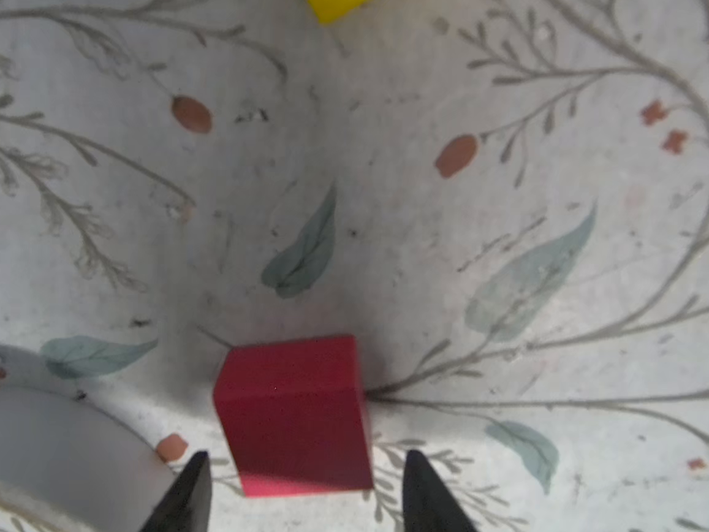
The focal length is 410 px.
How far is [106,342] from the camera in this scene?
96 mm

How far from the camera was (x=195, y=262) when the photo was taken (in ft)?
0.284

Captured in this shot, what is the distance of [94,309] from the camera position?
0.302 feet

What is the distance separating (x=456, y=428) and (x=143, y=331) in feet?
0.260

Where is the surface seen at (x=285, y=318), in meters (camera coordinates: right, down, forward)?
(-0.016, 0.011, 0.093)

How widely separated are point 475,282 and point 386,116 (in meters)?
0.037

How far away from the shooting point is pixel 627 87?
0.242ft

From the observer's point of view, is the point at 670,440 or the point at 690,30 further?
the point at 670,440

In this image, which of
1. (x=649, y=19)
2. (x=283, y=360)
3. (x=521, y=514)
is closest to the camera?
(x=649, y=19)

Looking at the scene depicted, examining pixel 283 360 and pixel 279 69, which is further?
pixel 283 360

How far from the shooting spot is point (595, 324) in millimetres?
94

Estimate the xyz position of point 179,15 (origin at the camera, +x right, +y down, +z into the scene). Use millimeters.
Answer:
(-30, -40, 66)

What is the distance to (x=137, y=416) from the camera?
4.18 inches

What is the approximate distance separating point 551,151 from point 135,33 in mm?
77

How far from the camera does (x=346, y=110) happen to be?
0.074 m

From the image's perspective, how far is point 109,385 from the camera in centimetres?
10.2

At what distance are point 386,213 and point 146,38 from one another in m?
0.053

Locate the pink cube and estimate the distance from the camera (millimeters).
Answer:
(292, 413), 85 millimeters
